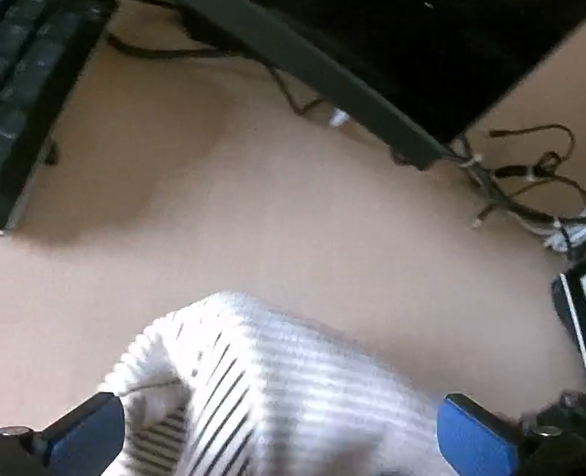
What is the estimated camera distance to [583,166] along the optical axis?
20.59 inches

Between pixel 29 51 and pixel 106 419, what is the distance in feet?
0.529

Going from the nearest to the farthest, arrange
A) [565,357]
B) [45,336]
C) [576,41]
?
[45,336]
[576,41]
[565,357]

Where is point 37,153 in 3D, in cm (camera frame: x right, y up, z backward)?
(-10.2, 3.5, -20.6)

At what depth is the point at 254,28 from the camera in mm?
225

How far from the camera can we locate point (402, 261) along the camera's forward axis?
0.390m

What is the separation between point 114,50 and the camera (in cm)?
30.6

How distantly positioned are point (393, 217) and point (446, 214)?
0.088 metres

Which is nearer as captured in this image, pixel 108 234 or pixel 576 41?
pixel 108 234

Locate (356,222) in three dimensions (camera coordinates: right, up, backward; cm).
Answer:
(4.3, 1.0, -37.6)

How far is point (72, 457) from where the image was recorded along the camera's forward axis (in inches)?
4.08

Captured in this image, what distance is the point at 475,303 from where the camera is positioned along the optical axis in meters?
0.433

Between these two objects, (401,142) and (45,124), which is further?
(401,142)

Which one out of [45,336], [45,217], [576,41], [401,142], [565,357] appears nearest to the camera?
[45,336]

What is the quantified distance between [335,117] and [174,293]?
0.212m

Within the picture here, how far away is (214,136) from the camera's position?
32.4 centimetres

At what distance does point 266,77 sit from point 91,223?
20.8 centimetres

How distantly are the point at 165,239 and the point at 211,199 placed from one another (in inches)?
1.74

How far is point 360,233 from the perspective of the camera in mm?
371

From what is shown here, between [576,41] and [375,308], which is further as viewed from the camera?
[576,41]

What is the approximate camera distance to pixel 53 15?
0.216 meters

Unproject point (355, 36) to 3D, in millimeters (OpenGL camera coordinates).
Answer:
(27, 88, -230)

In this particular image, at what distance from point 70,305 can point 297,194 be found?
0.176 meters
